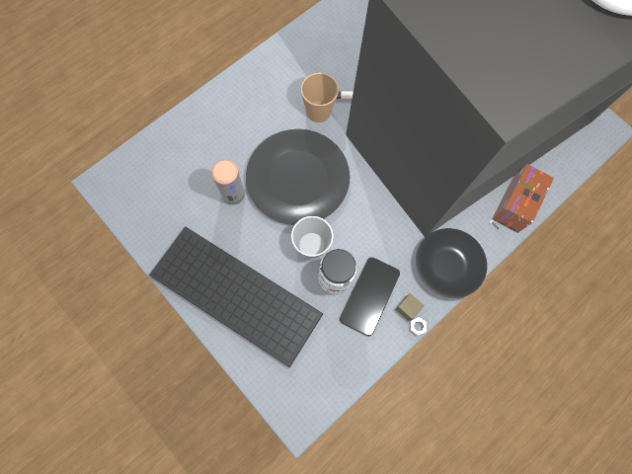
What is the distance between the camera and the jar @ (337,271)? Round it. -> 37 inches
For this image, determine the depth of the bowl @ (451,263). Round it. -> 43 inches
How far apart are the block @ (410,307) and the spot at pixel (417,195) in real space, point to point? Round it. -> 9 inches
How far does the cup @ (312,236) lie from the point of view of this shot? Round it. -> 43 inches
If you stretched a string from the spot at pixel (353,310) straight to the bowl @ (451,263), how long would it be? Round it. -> 10 inches
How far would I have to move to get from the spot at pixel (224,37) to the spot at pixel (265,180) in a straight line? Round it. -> 52 inches
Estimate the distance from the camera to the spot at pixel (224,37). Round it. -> 86 inches
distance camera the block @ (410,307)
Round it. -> 40 inches
